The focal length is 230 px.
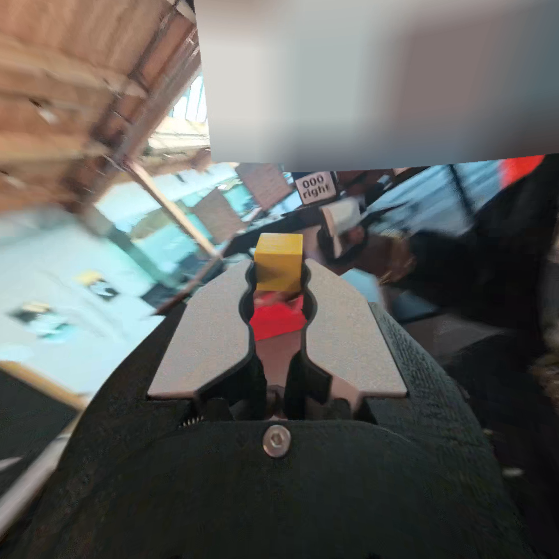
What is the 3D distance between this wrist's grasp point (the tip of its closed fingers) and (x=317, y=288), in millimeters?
47

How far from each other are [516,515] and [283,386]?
0.301 meters

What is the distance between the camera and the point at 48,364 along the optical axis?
11.964 ft

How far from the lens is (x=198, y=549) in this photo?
0.121 feet

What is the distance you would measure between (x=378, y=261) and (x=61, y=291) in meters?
5.640

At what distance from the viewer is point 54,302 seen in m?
4.075

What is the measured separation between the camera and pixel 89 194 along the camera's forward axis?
4.717 metres

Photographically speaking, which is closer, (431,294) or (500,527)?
(500,527)

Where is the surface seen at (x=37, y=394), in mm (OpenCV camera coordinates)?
(-492, 234, 478)

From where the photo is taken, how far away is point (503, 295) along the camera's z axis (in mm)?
287

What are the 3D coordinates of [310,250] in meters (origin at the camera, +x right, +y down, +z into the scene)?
(0.030, -0.028, 0.229)

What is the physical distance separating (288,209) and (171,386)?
92.06 inches

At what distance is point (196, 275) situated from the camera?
2833mm

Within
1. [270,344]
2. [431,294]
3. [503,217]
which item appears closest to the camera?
[503,217]

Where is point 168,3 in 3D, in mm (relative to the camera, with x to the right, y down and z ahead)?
(-1396, -3459, 2940)

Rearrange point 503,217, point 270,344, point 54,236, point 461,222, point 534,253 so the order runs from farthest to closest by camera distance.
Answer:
point 54,236, point 461,222, point 270,344, point 503,217, point 534,253

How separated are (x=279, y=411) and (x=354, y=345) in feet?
0.999

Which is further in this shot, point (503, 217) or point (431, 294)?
point (431, 294)

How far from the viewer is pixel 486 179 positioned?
182.3 centimetres

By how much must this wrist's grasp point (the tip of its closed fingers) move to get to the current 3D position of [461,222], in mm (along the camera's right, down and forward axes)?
(1240, -378, 1453)

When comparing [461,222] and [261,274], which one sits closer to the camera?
[261,274]

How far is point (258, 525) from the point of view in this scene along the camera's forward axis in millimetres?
39

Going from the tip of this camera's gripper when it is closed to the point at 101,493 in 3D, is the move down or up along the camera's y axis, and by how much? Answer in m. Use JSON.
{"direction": "down", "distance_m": 0.049}

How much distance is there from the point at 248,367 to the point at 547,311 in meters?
0.315

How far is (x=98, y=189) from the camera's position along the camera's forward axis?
15.283ft

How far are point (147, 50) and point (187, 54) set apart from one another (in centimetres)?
85.8

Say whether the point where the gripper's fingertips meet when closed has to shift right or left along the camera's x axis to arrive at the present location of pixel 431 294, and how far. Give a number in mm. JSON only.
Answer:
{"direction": "right", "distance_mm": 224}
